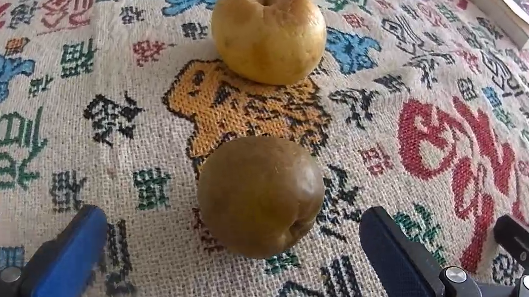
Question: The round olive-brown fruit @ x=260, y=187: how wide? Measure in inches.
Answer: About 1.8in.

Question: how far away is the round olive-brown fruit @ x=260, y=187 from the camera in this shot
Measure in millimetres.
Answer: About 101mm.

